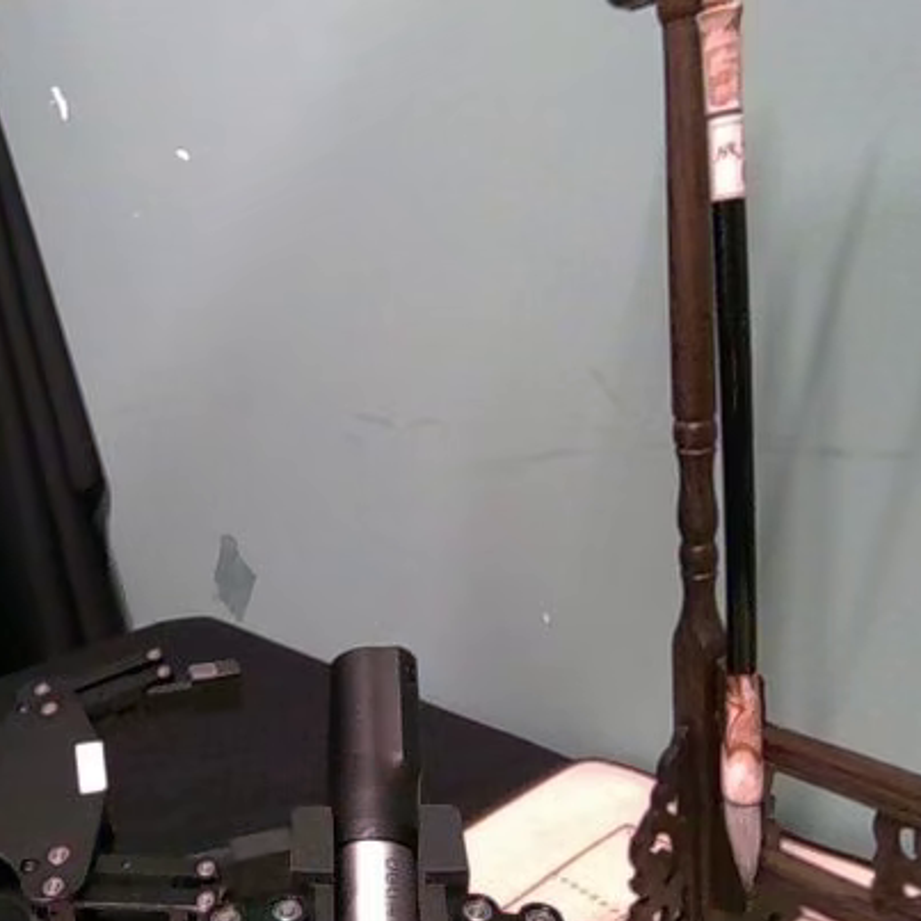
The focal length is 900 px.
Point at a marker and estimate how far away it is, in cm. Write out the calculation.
Location: (375, 755)
Edges: (335, 833), (417, 832)
Size in the image = √((417 - 335)² + (833 - 832)²) = 82 px
Actual size ≈ 1.4 cm
Depth = focal length × actual size / size in the image = 900 × 1.4 / 82 = 15.4 cm
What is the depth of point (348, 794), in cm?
16.1
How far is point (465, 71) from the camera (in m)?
0.45
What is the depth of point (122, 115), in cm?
71.6
